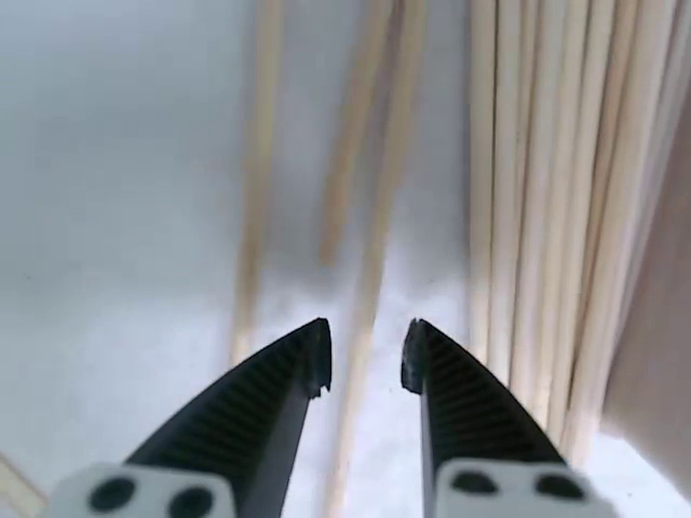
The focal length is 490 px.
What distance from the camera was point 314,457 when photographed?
0.522ft

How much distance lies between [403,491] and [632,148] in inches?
5.10

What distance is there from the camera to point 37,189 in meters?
0.122

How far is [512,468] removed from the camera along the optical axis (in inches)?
3.10

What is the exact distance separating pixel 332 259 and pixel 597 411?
10.2 cm

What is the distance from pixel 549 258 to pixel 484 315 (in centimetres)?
2.6

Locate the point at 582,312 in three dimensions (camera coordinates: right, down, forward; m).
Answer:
(0.070, 0.016, 0.152)

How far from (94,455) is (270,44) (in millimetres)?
125

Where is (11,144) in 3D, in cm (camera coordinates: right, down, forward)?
(-8.5, -2.8, 12.0)

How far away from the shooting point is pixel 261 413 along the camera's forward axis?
0.318 ft

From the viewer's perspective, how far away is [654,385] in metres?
0.145

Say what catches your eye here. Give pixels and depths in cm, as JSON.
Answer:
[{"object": "basket wall", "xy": [661, 357], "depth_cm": 14.4}]

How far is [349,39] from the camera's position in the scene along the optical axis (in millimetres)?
125

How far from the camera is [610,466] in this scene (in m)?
0.170

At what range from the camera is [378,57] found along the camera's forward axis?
0.416 feet
